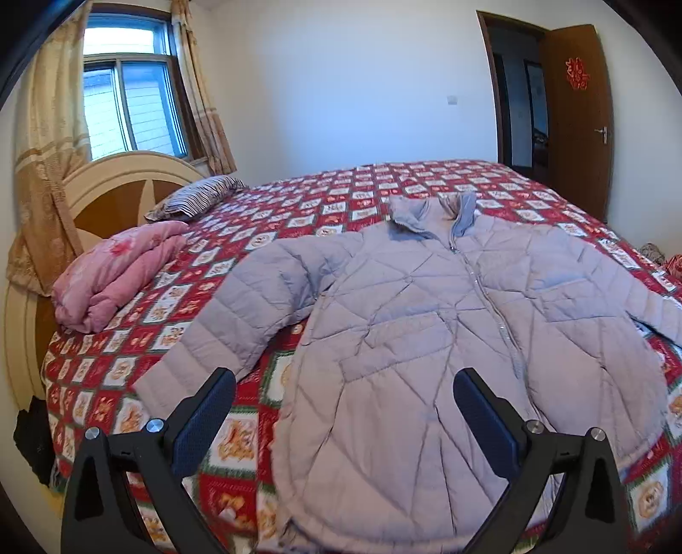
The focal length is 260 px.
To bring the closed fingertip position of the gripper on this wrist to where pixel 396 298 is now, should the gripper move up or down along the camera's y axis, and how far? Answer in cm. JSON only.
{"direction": "up", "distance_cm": 2.8}

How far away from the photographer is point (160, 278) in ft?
2.120

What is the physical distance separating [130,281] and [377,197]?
828mm

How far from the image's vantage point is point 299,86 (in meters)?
1.670

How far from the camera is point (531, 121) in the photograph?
267.3cm

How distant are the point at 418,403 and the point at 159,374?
0.359 metres

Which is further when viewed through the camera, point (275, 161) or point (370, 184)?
point (275, 161)

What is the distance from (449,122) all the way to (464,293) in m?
2.242

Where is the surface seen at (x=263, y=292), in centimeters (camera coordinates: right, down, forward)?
(-11.5, -0.1, 36.6)

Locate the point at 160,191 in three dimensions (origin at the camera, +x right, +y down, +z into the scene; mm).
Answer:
(-1070, -597, 1169)

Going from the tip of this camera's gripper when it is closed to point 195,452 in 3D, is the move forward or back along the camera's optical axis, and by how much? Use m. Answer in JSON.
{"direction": "back", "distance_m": 0.065}

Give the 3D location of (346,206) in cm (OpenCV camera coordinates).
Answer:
(1.0, -28.0, 81.3)

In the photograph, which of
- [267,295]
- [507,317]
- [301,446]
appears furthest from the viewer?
[267,295]

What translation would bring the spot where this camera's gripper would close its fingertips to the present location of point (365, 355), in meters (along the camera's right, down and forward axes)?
(0.024, 0.032, 0.148)

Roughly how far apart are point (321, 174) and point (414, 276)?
1.266 meters

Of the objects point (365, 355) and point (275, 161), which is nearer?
point (365, 355)

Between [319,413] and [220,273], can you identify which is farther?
[220,273]

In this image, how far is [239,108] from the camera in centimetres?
173.3

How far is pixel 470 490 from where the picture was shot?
153 millimetres

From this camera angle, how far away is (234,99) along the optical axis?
1672 millimetres

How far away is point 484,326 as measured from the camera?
0.273 meters

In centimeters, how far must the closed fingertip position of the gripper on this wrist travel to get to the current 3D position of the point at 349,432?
12.5

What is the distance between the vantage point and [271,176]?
214.9 cm

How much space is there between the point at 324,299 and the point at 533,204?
73.2 cm

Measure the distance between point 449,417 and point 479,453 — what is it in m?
0.046

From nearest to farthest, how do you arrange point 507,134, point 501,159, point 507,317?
point 507,317
point 501,159
point 507,134

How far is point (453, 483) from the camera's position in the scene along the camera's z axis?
0.162m
